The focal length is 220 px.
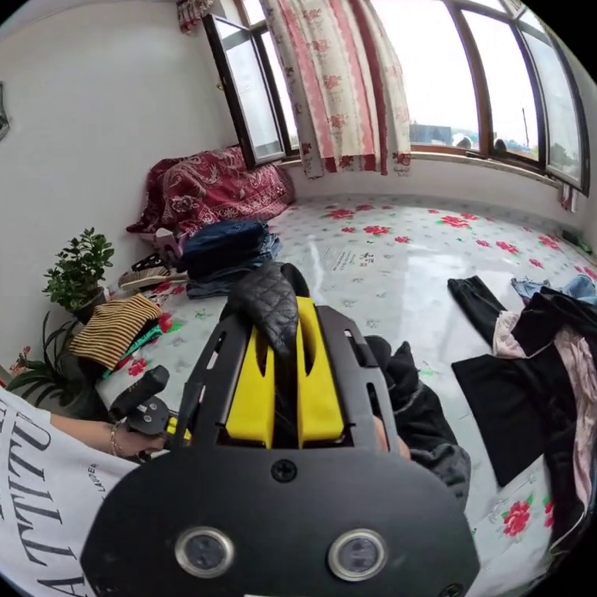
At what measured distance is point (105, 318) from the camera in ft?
2.054

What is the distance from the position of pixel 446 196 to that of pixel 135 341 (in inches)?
82.79

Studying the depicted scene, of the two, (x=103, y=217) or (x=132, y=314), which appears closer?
(x=132, y=314)

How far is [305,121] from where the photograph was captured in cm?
135.1

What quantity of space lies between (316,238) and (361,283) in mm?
491

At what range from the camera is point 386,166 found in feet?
4.498

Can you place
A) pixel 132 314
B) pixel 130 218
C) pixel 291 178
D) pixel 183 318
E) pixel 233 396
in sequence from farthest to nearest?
pixel 291 178, pixel 130 218, pixel 183 318, pixel 132 314, pixel 233 396

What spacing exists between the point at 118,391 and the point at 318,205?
5.695 ft

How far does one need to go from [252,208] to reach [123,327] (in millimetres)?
1207

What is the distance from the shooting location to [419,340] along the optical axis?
20.59 inches

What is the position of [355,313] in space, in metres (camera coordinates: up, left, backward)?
(-0.044, -0.174, -0.646)

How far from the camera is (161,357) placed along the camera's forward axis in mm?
611

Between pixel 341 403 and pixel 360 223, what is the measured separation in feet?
4.358

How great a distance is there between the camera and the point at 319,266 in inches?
35.76

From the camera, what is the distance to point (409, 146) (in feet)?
4.088

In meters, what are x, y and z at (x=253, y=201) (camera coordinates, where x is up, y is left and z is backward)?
(0.722, 0.325, -1.505)

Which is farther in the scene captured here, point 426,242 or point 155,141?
point 155,141

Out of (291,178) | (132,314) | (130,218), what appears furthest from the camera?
(291,178)

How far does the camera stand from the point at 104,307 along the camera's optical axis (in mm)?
672

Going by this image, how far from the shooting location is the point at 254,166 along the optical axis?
58.77 inches

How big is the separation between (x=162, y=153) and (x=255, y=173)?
0.798m

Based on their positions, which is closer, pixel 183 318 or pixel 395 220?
pixel 183 318

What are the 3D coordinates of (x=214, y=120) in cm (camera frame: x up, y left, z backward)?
(176.7, 78.3, -162.2)
